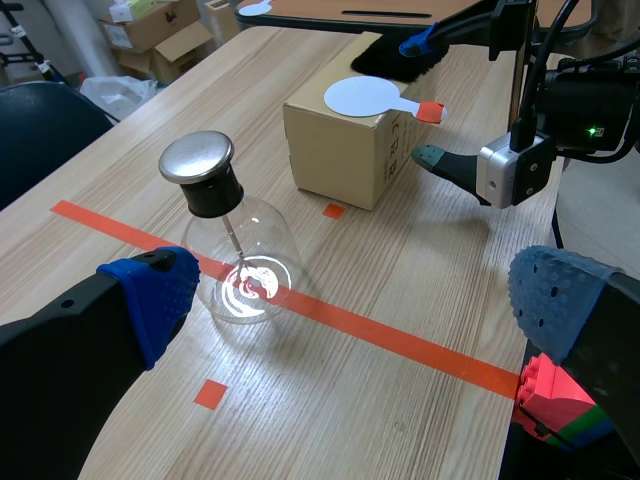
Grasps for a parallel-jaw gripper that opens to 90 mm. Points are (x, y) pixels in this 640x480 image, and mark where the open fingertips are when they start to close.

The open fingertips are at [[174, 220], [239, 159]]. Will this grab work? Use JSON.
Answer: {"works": true}

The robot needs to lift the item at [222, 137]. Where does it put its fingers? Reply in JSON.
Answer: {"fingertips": [[160, 206], [256, 169]]}

